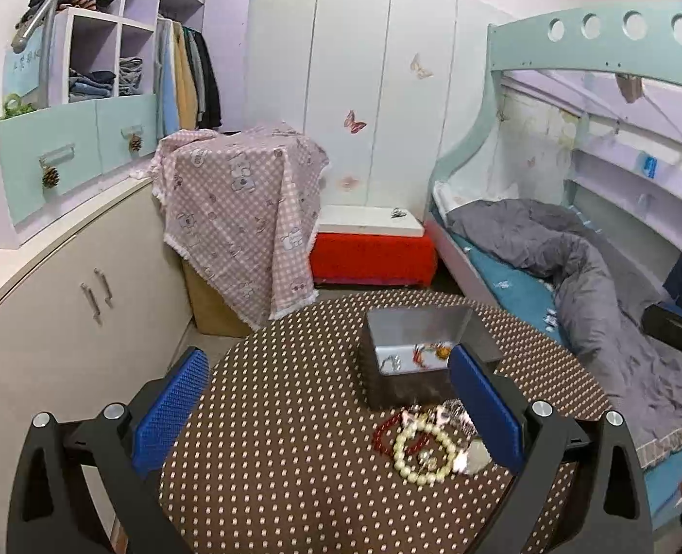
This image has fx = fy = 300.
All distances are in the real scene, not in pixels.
est. distance the point at column 386, row 499 to the point at column 281, row 484: 0.094 m.
camera proximity the point at column 281, row 484 vs the point at column 121, row 133: The point at column 281, row 484.
camera depth of the point at column 583, row 292: 0.756 m.
